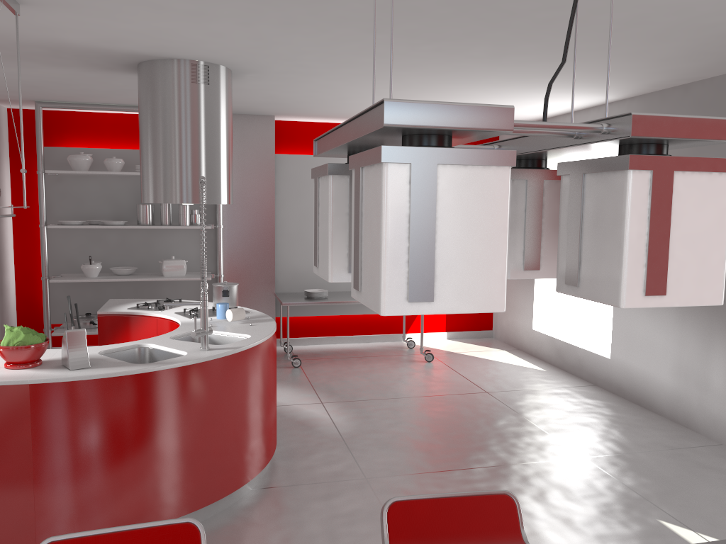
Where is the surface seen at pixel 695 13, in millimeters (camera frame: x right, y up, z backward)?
(1608, 1252, -3038)

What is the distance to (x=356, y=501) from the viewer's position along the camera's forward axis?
139 inches

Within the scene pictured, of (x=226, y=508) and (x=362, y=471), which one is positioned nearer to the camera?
(x=226, y=508)

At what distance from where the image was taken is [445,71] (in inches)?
174

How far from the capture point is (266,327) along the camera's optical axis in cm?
397

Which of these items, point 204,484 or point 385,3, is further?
point 204,484

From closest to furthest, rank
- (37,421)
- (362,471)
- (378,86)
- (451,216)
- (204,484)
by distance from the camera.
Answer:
(451,216), (37,421), (204,484), (362,471), (378,86)

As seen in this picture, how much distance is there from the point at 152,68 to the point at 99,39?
0.53 meters

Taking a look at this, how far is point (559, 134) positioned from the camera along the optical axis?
0.55 meters

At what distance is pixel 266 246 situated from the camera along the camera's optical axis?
685cm

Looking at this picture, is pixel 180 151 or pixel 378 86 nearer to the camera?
pixel 180 151

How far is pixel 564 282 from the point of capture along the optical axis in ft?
1.91

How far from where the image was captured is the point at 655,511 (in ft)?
11.4

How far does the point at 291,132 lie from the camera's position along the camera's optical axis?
23.5 ft

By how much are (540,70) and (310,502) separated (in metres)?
3.20

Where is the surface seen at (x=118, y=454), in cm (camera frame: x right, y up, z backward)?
(-114, -85, -292)

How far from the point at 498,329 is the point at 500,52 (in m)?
4.58

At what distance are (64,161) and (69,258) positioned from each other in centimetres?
98

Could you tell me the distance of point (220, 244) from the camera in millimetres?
6462

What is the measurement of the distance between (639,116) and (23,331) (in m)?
3.02

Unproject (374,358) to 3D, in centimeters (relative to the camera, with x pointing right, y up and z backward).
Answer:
(13, -94, -683)

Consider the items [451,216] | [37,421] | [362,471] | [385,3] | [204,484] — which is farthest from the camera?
[362,471]

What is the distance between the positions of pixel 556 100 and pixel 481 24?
2.57 meters
